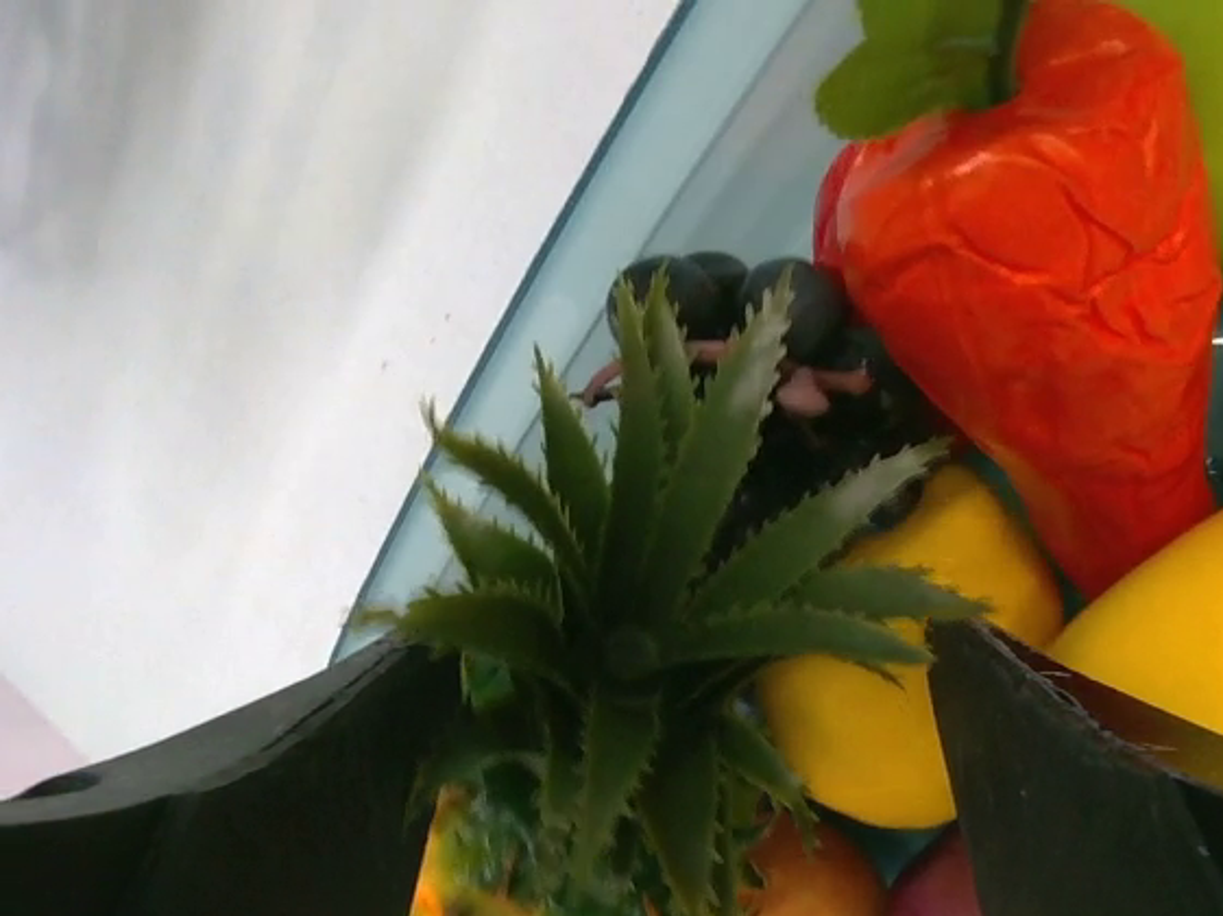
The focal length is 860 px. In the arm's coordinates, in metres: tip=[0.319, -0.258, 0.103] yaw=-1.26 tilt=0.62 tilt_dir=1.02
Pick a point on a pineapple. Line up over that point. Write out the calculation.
Pineapple: at (607, 779)
Going straight down, the gripper lands at: (694, 615)
Error right in the picture ≈ 0.007 m, after correcting for the viewing angle (in raw pixels, the point is left of the landing spot)
Error up in the picture ≈ -0.002 m
Picture right, in the arm's axes = (cos(yaw), sin(yaw)) = (cos(-1.26), sin(-1.26)) = (0.306, -0.952)
Picture up, in the arm's axes = (-sin(yaw), cos(yaw)) = (0.952, 0.306)
Move = error right × picture right + error up × picture up = 0.007 × (0.306, -0.952) + (-0.002) × (0.952, 0.306) = (0.000, -0.007) m
Target = tip + move = (0.319, -0.258) + (0.000, -0.007) = (0.319, -0.265) m
Distance to move = √(0.000² + (-0.007)²) = 0.007 m
Lined up before moving (within 0.02 m)? 0.007 < 0.02, so yes
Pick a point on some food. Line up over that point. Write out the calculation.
Food: at (855, 731)
Going straight down, the gripper lands at: (694, 615)
Error right in the picture ≈ 0.026 m
Error up in the picture ≈ -0.030 m
Picture right, in the arm's axes = (cos(yaw), sin(yaw)) = (cos(-1.26), sin(-1.26)) = (0.306, -0.952)
Picture up, in the arm's axes = (-sin(yaw), cos(yaw)) = (0.952, 0.306)
Move = error right × picture right + error up × picture up = 0.026 × (0.306, -0.952) + (-0.030) × (0.952, 0.306) = (-0.021, -0.034) m
Target = tip + move = (0.319, -0.258) + (-0.021, -0.034) = (0.298, -0.292) m
Distance to move = √((-0.021)² + (-0.034)²) = 0.040 m
Lined up before moving (within 0.02 m)? 0.040 ≥ 0.02, so no
